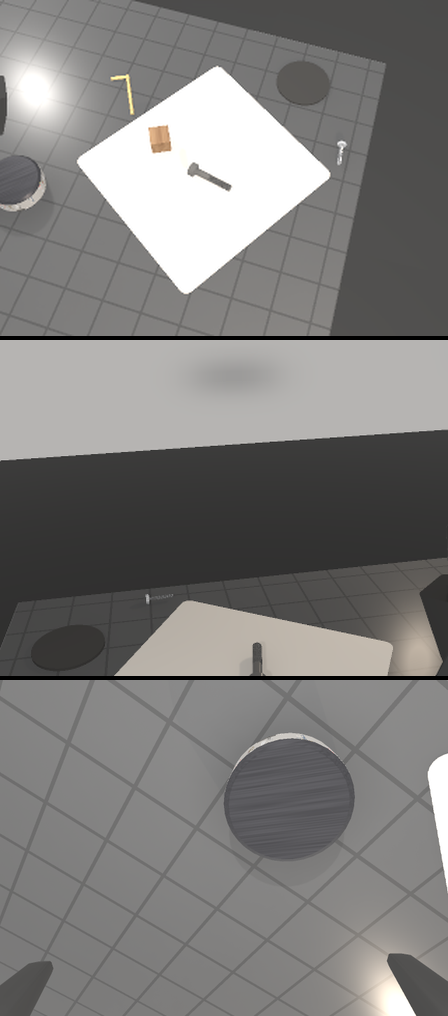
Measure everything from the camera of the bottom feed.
range delta the spot at [44, 1010] minus the can at [289, 798]	20.6 cm.
the spot at [290, 687] z distance from camera	20.3 cm.
nearer item, the spot at [157, 695] vs the spot at [13, 889]	The spot at [157, 695].
the spot at [218, 680] or the spot at [154, 969] farther away	The spot at [154, 969].
the spot at [261, 860] observed depth	26.3 cm.
point-to-point distance the can at [289, 798]–the spot at [13, 889]	29.0 cm.
Euclidean distance the spot at [290, 687] to the spot at [44, 1010]	46.7 cm.
